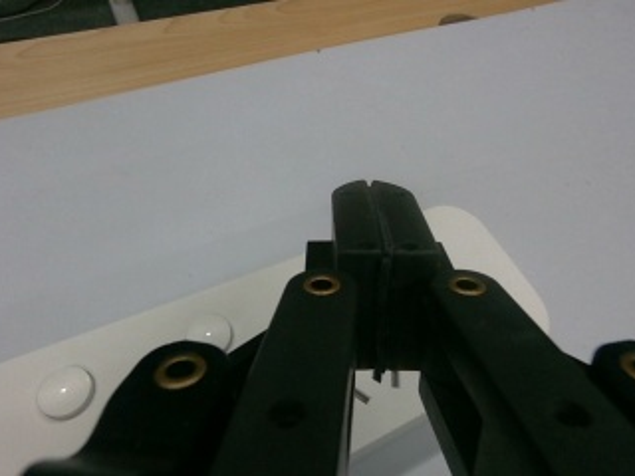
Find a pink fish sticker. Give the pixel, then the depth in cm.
I don't see any pink fish sticker in this image.

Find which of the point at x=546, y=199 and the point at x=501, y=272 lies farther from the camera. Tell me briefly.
The point at x=546, y=199 lies farther out.

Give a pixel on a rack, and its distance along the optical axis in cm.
This image doesn't seem to have a rack in it.

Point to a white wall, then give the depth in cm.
I don't see the white wall anywhere in the frame.

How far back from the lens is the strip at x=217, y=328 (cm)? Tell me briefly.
Its depth is about 13.9 centimeters.

